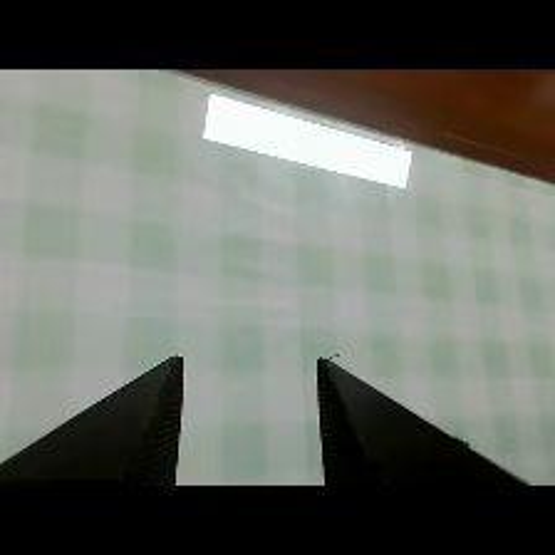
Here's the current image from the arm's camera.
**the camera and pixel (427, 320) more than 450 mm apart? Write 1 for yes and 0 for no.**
1

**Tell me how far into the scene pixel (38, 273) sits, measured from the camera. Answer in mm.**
Around 417 mm.

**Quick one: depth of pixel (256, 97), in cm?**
Maybe 55.4 cm.

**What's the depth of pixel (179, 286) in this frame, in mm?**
Somewhere near 469 mm.

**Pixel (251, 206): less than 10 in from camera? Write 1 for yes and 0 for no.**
0

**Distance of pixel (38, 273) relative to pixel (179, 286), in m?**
That's roughly 0.106 m.

